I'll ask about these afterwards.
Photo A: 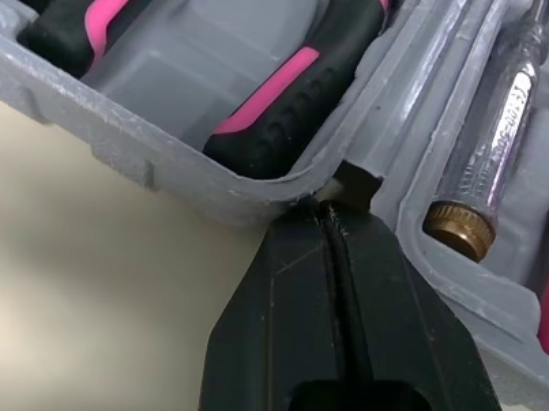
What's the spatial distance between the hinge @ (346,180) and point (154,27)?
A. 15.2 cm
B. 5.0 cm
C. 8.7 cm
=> B. 5.0 cm
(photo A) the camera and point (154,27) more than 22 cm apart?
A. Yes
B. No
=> B. No
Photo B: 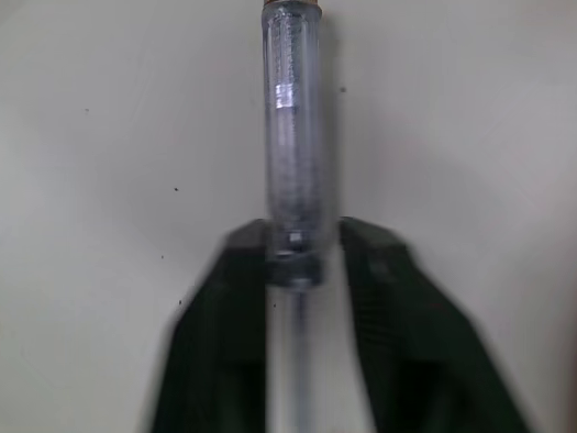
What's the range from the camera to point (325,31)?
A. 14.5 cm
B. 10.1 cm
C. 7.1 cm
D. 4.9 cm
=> B. 10.1 cm
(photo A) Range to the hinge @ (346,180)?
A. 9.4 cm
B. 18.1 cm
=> A. 9.4 cm
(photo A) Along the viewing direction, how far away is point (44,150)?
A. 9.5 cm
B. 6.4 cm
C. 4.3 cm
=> A. 9.5 cm
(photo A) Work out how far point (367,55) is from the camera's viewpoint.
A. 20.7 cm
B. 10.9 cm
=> B. 10.9 cm
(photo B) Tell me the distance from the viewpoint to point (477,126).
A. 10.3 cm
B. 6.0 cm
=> A. 10.3 cm
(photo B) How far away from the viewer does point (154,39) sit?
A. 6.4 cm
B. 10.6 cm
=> B. 10.6 cm
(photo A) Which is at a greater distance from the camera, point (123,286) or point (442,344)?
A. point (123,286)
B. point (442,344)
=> A. point (123,286)
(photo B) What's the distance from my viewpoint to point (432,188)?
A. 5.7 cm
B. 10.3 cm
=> B. 10.3 cm
